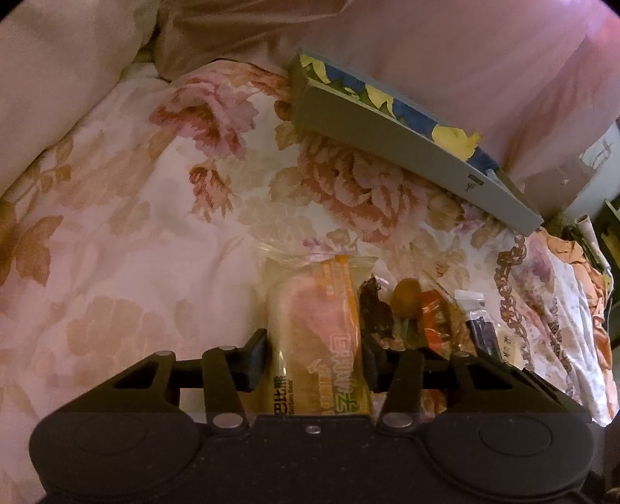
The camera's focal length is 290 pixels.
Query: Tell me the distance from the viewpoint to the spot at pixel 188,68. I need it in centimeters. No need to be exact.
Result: 28 cm.
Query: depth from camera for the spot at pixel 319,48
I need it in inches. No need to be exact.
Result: 15 in.
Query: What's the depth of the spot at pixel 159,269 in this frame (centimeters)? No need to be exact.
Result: 16 cm.
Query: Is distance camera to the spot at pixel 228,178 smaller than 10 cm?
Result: Nope.
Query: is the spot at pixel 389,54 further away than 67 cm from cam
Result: Nope.
